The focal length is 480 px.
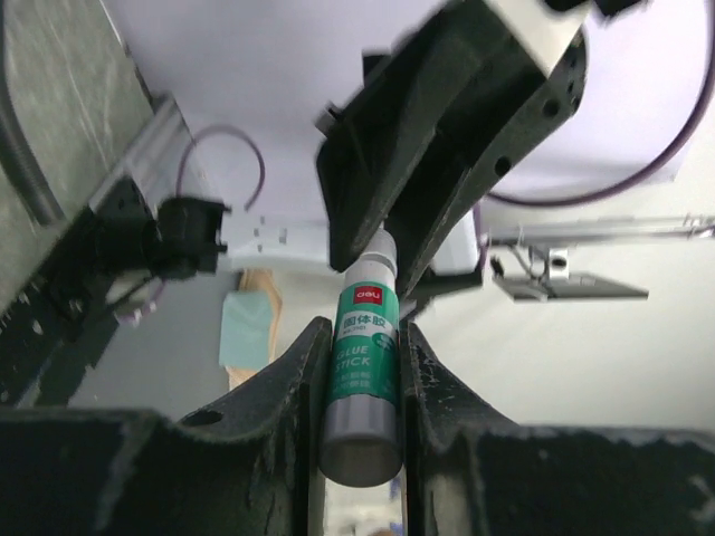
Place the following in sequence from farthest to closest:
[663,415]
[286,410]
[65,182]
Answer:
[663,415]
[65,182]
[286,410]

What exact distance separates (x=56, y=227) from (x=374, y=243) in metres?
0.461

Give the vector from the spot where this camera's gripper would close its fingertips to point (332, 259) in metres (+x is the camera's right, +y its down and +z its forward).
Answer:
(-0.013, -0.022, 0.034)

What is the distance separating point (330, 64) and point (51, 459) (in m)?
0.725

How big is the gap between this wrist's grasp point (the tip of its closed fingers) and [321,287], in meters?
1.141

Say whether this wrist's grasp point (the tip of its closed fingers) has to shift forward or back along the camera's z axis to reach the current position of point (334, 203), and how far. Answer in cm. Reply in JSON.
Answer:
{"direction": "forward", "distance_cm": 6.0}

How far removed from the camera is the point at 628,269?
120.1 centimetres

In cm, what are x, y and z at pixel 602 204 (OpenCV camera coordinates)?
(49.6, -12.8, 94.0)

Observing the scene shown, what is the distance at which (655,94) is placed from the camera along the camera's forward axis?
760mm

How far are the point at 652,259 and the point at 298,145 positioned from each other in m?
0.941

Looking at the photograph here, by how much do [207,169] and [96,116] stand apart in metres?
0.266

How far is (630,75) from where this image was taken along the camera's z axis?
73.3 centimetres

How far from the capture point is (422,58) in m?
0.206

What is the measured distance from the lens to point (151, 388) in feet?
2.167

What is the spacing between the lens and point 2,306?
17.62 inches

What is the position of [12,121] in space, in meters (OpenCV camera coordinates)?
(-0.303, -0.129, 0.443)

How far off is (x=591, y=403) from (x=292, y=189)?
143.8 centimetres

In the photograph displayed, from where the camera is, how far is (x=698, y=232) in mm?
815

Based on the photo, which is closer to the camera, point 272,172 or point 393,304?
point 393,304

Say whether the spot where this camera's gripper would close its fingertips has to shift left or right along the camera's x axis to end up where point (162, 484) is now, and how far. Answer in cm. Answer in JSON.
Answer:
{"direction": "left", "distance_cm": 2.1}

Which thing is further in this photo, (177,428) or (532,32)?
(532,32)

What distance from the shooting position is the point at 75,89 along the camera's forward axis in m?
0.553

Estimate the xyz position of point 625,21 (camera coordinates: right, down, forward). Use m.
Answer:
(0.390, -0.359, 0.673)

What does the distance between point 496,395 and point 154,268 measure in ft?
4.758

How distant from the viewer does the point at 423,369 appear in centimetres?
10.0

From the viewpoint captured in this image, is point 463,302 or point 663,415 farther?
point 663,415

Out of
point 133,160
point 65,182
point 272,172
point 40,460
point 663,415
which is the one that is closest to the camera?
point 40,460
